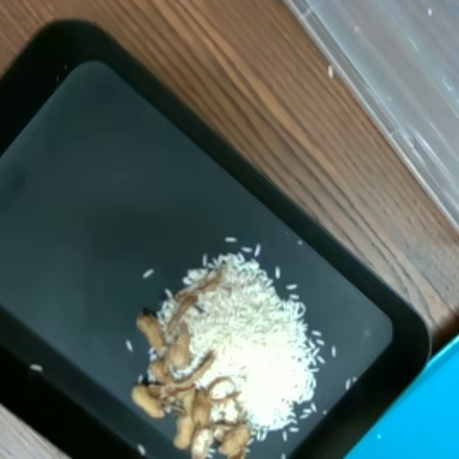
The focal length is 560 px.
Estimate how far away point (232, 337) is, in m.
0.328
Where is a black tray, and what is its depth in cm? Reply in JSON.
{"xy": [85, 188], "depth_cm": 32.5}
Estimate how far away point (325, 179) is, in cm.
33.7
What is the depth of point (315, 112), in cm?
33.2
